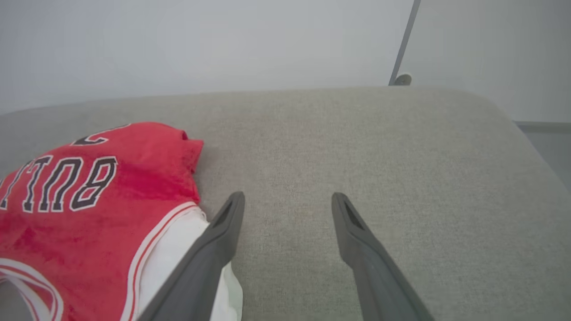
Give me the depth of the garment located at (89, 209). Give it in centimeters. A rough figure will do.
21
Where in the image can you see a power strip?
not in this picture
